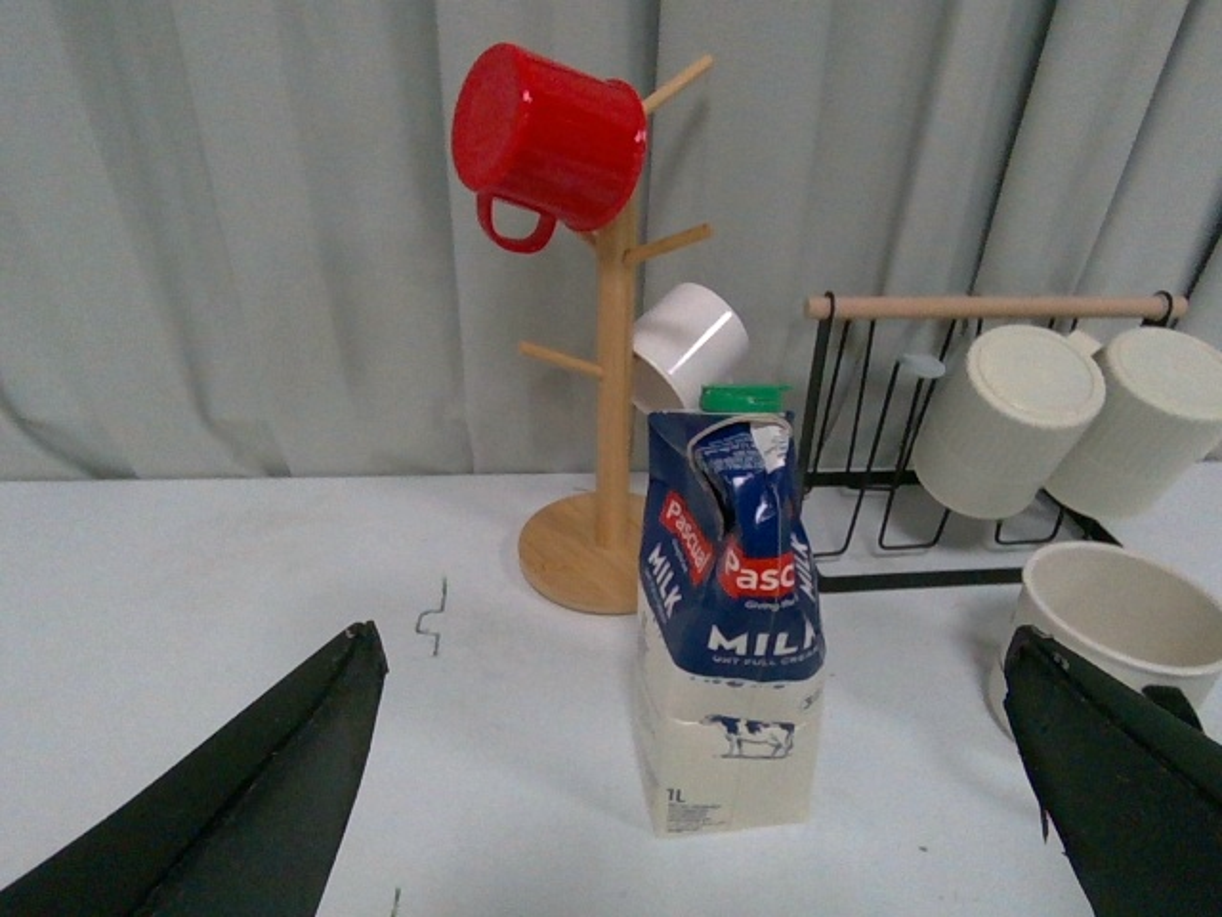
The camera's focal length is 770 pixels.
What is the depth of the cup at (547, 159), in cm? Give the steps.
Actual size ≈ 8.9 cm
Opposite edges: (452, 127), (633, 188)
Size in the image = √((633 − 452)² + (188 − 127)²) = 191 px
Distance = focal length × actual size / size in the image = 770 × 8.9 / 191 = 35.9 cm
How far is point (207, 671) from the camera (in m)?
0.431
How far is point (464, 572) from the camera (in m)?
0.506
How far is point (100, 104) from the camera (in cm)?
42.7
